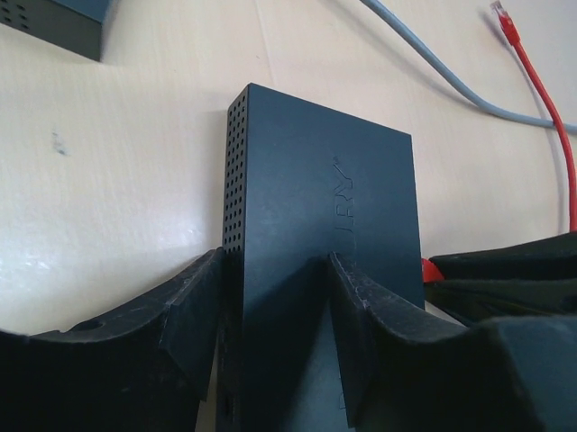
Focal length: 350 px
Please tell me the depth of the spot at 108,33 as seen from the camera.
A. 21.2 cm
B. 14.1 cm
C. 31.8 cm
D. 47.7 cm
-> B. 14.1 cm
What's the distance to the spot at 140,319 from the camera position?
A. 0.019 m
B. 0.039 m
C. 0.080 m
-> C. 0.080 m
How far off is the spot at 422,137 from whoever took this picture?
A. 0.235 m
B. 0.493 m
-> A. 0.235 m
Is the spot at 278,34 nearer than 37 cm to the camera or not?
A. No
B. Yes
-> B. Yes
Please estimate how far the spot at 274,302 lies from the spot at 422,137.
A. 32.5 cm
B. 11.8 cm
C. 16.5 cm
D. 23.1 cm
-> C. 16.5 cm
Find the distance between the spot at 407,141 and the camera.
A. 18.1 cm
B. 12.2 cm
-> A. 18.1 cm
